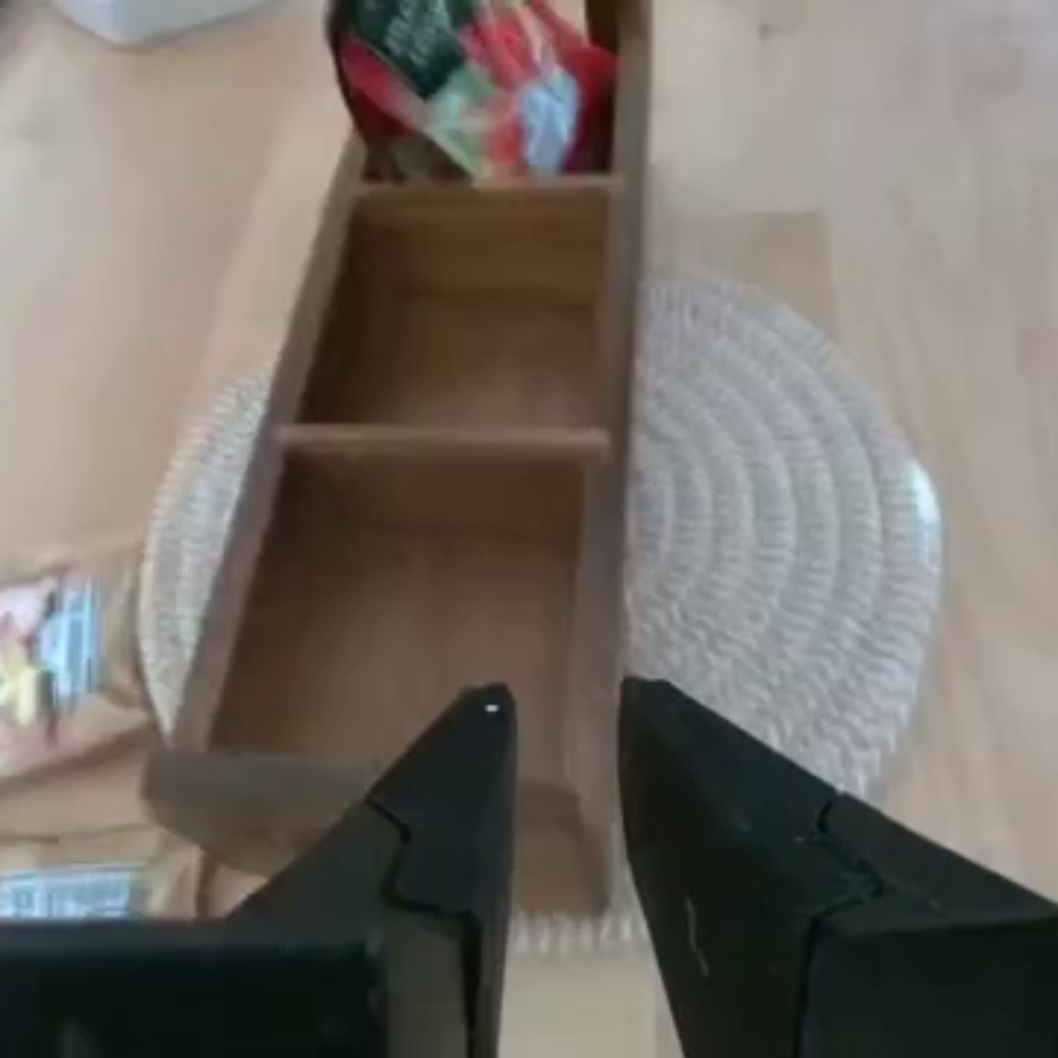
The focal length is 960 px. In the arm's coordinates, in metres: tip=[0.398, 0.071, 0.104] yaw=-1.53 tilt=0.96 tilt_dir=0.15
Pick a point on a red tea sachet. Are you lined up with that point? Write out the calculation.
Red tea sachet: pixel (459, 83)
Where the gripper would land, going straight down: (578, 837)
Offset right in the picture ≈ -0.016 m
Offset up in the picture ≈ 0.175 m
Picture right, in the arm's axes = (cos(yaw), sin(yaw)) = (cos(-1.53), sin(-1.53)) = (0.041, -0.999)
Picture up, in the arm's axes = (-sin(yaw), cos(yaw)) = (0.999, 0.041)
Move = offset right * picture right + offset up * picture up = -0.016 * (0.041, -0.999) + 0.175 * (0.999, 0.041) = (0.174, 0.023) m
New position = tip + move = (0.398, 0.071) + (0.174, 0.023) = (0.572, 0.094) m
Distance to move = sqrt(0.174^2 + 0.023^2) = 0.176 m
Lined up (within 0.02 m)? 0.176 >= 0.02, so no
